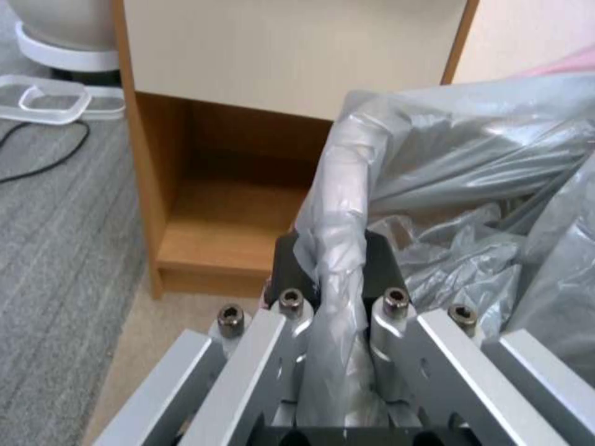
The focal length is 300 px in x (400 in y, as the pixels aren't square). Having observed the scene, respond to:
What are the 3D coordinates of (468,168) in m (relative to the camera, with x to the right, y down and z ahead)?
(0.073, -0.017, 0.128)

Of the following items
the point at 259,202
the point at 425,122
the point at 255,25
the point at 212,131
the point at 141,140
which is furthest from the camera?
the point at 212,131

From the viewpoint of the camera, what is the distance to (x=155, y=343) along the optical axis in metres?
0.459

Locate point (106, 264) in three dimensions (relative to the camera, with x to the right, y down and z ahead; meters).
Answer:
(-0.341, 0.056, 0.538)

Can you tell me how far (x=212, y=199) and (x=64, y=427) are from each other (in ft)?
1.094

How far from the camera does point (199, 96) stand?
35.7 centimetres

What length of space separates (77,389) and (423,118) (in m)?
0.491

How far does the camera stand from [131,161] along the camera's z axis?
744 mm

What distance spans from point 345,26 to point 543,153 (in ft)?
0.819

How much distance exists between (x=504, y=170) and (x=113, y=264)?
59.2cm

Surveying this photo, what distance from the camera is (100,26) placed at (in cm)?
85.0

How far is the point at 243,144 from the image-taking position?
703mm

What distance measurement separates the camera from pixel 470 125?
0.118m

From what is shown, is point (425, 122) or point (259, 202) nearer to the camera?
point (425, 122)

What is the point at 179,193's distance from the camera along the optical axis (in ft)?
1.893

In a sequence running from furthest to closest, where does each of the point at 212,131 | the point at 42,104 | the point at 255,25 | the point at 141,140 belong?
1. the point at 42,104
2. the point at 212,131
3. the point at 141,140
4. the point at 255,25

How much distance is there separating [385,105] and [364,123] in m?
0.012

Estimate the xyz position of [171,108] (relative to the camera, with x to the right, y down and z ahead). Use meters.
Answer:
(-0.209, -0.142, 0.503)

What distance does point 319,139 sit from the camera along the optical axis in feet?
2.326

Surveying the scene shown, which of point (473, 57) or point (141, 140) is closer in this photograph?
point (141, 140)

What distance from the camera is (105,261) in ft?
1.778

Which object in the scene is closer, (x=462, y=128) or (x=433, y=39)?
(x=462, y=128)

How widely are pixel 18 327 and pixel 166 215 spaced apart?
236mm
